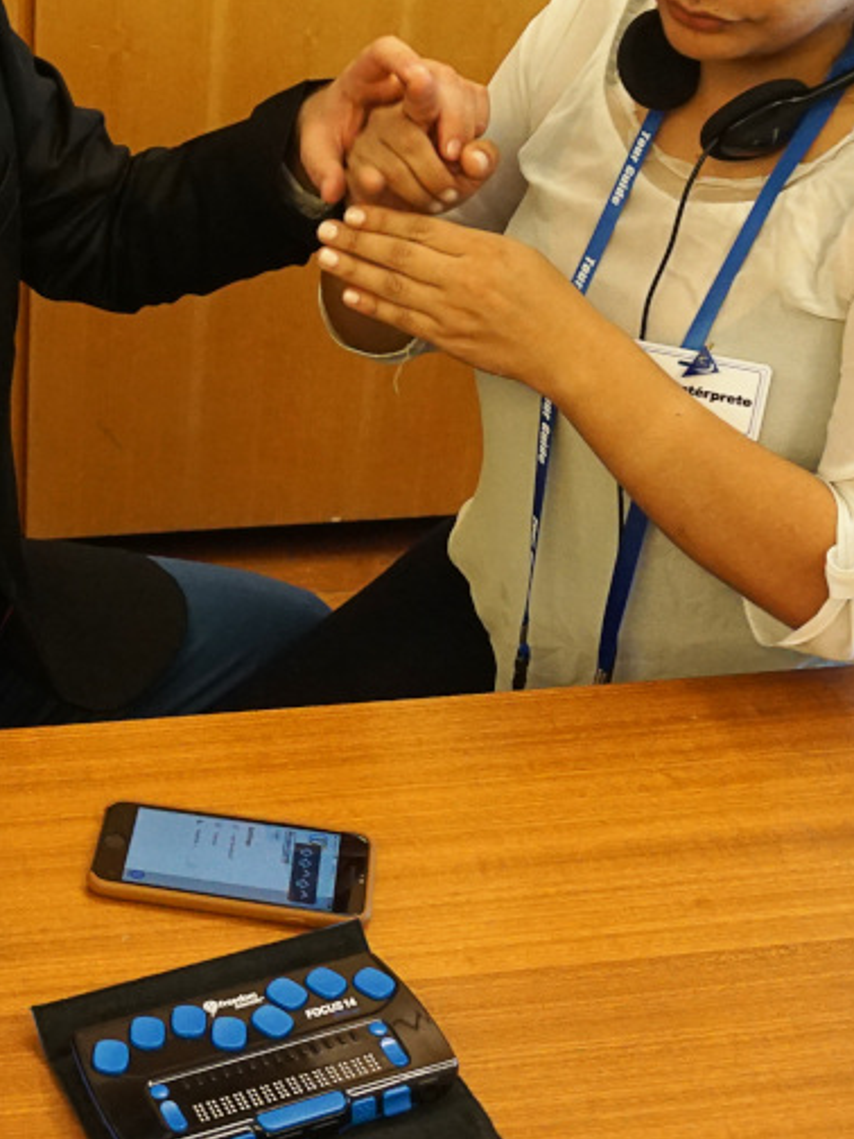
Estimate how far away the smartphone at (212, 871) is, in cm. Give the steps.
Edge pixels: (96, 846), (368, 884)
True size across the view ≈ 16.8 cm
Size in pixels = √((368 − 96)² + (884 − 846)²) = 275 px
Focal length ≈ 1750 px
Depth = focal length × true size ÷ size in pixels = 1750 × 16.8 ÷ 275 = 106.9 cm
